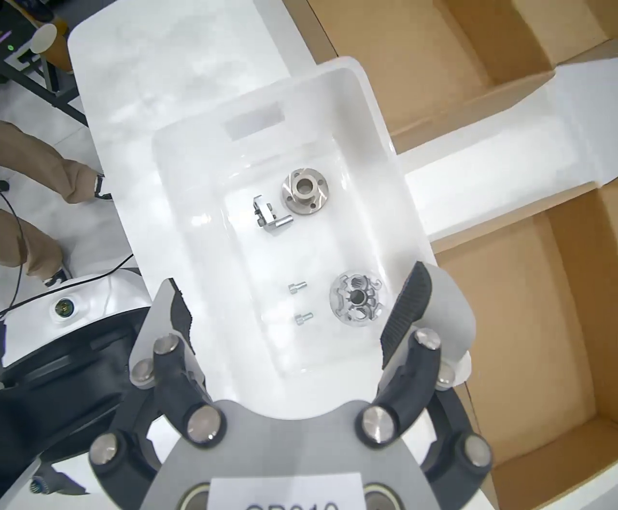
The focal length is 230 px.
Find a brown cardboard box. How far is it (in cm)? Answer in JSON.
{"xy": [442, 66], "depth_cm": 28.8}
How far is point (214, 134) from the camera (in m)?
0.229
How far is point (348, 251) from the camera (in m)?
0.287
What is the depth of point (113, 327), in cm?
61.2
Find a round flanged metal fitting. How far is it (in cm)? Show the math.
Location: (305, 188)
Edges: (282, 191), (328, 191)
Apparent size = 328 - 282 = 46 px
Real size ≈ 5.7 cm
Depth = focal length * real size / apparent size = 230 * 5.7 / 46 = 28.5 cm
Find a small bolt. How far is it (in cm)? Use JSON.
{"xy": [301, 319], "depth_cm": 28.7}
